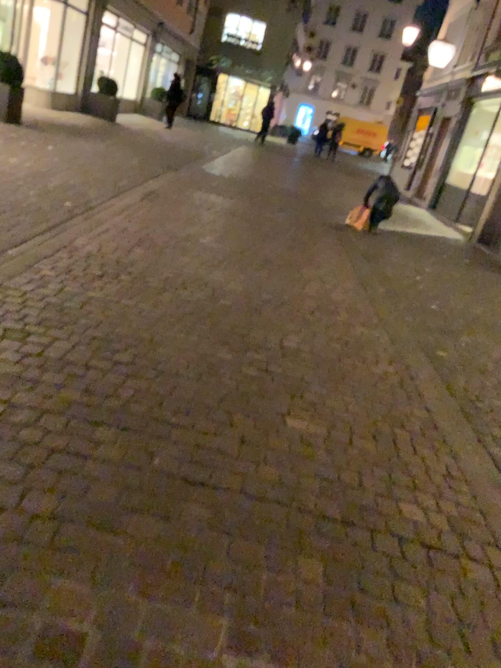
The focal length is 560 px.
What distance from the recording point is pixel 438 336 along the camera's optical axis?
462 centimetres

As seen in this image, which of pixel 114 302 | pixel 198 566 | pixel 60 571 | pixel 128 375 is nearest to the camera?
pixel 60 571

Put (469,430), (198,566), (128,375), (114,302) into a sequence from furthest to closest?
1. (114,302)
2. (469,430)
3. (128,375)
4. (198,566)

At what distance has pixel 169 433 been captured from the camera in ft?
7.41

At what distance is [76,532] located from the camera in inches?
64.7

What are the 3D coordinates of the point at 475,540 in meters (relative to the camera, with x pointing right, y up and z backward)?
(0.88, -0.84, -2.19)

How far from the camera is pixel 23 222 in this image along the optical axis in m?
4.62

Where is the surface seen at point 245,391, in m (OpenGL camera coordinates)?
(-0.02, -0.32, -2.76)

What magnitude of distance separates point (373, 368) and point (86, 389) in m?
1.92

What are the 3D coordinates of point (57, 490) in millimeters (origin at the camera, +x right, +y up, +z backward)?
(-616, -525, -1791)

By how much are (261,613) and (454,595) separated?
735mm

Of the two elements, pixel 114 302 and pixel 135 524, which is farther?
pixel 114 302

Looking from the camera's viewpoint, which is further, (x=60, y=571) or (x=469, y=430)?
(x=469, y=430)

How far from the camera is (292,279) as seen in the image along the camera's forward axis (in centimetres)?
492

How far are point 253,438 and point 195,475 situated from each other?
40 cm

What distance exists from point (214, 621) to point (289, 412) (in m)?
1.30

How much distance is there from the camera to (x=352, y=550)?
1.91m

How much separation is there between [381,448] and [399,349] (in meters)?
1.57

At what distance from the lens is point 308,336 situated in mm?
3740

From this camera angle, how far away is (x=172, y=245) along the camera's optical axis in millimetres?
4977

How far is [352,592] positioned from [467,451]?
4.75 feet

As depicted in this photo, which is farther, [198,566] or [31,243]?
[31,243]

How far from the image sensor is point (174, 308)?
11.7 ft
